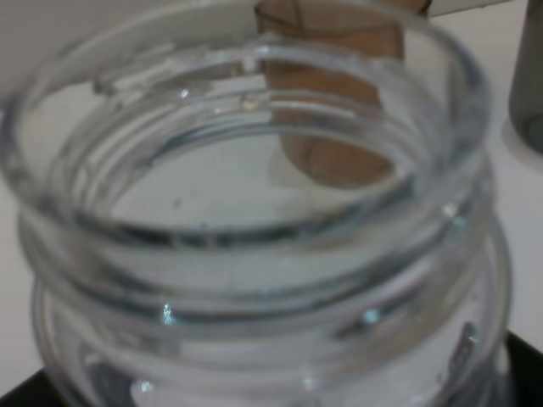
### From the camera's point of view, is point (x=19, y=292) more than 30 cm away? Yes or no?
no

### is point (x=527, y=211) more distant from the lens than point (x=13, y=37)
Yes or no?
no

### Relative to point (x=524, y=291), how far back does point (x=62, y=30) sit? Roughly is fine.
roughly 16 cm

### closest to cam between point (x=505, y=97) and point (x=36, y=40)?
point (x=505, y=97)

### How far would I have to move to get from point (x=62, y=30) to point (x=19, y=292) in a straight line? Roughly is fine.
roughly 21 cm

